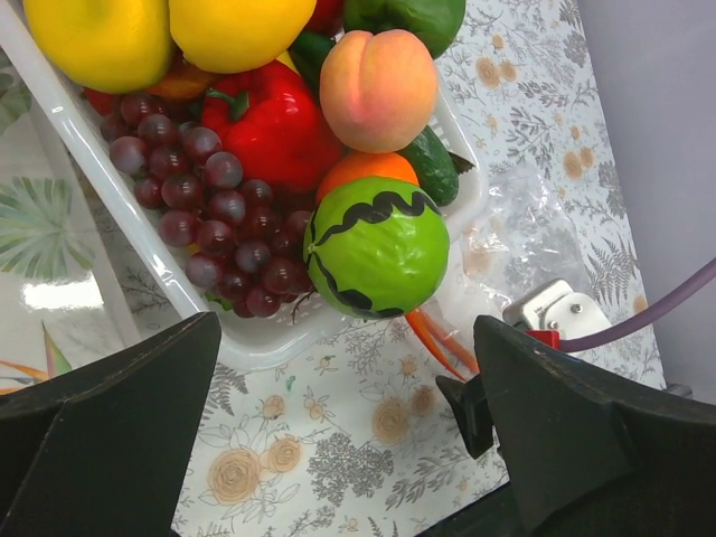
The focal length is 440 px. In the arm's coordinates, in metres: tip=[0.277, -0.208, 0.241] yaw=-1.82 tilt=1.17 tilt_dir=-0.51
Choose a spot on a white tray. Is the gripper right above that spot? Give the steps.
White tray: at (254, 344)
Where the gripper would land: (240, 342)
Error right in the picture: about 0.009 m
Error up in the picture: about -0.001 m
Picture right, in the arm's axes = (cos(yaw), sin(yaw)) = (cos(-1.82), sin(-1.82)) = (-0.247, -0.969)
Picture up, in the arm's axes = (-sin(yaw), cos(yaw)) = (0.969, -0.247)
Move = error right * picture right + error up * picture up = 0.009 * (-0.247, -0.969) + (-0.001) * (0.969, -0.247) = (-0.003, -0.008) m
New position = tip + move = (0.277, -0.208) + (-0.003, -0.008) = (0.274, -0.216) m
Distance to move = sqrt((-0.003)^2 + (-0.008)^2) = 0.009 m
Lined up (within 0.02 m)? 0.009 < 0.02, so yes
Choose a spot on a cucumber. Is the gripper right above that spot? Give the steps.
Cucumber: at (426, 153)
Where the gripper would land: (240, 342)
Error right in the picture: about 0.131 m
Error up in the picture: about 0.145 m
Picture right, in the arm's axes = (cos(yaw), sin(yaw)) = (cos(-1.82), sin(-1.82)) = (-0.247, -0.969)
Picture up, in the arm's axes = (-sin(yaw), cos(yaw)) = (0.969, -0.247)
Move = error right * picture right + error up * picture up = 0.131 * (-0.247, -0.969) + 0.145 * (0.969, -0.247) = (0.108, -0.163) m
New position = tip + move = (0.277, -0.208) + (0.108, -0.163) = (0.385, -0.371) m
Distance to move = sqrt(0.108^2 + (-0.163)^2) = 0.196 m
Lined up (within 0.02 m)? 0.196 >= 0.02, so no
